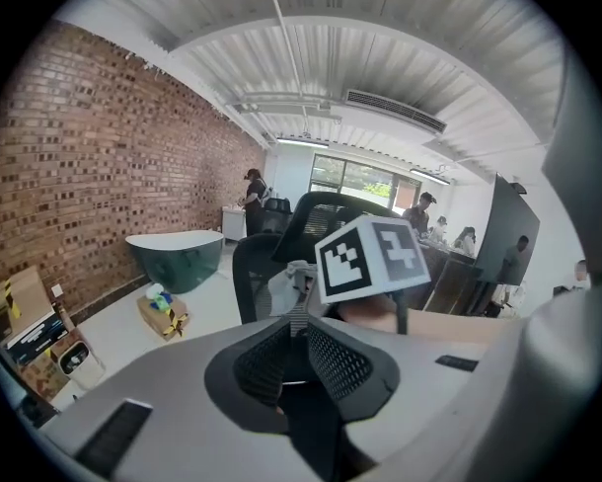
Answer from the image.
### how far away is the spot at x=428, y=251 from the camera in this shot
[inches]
37.1

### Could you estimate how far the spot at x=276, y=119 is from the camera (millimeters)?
2491

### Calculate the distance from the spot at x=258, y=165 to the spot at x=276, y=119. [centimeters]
121.3

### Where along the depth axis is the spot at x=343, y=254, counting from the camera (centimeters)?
13.1

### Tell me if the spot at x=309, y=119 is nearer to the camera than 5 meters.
Yes

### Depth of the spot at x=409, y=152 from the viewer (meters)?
2.556

